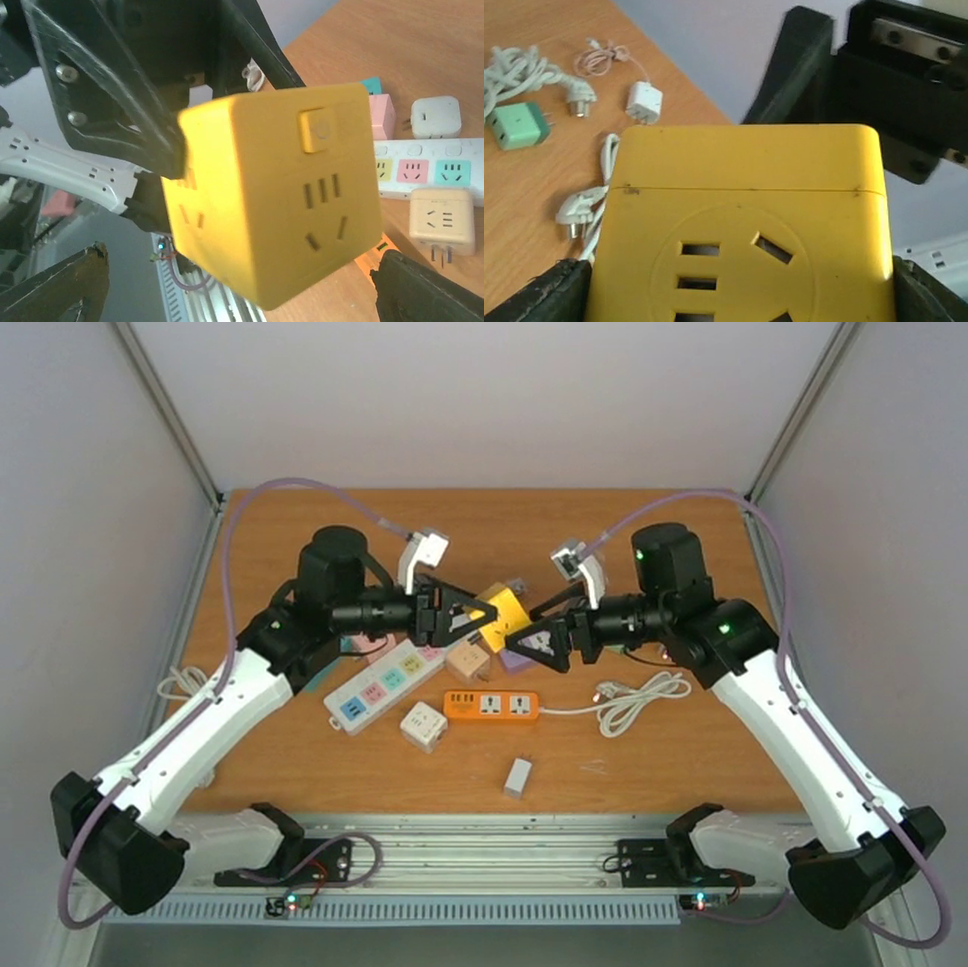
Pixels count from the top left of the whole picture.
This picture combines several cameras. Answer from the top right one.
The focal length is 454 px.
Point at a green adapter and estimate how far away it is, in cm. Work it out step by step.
Position in the image: (522, 126)
Edge pixels: (515, 103), (524, 147)
Apparent span = √((524 - 515)² + (147 - 103)²) = 45 px
Actual span ≈ 4.6 cm
Depth = focal length × actual span / apparent span = 454 × 4.6 / 45 = 46.4 cm
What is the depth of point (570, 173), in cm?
48.1
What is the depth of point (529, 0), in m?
0.59
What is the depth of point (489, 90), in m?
0.44
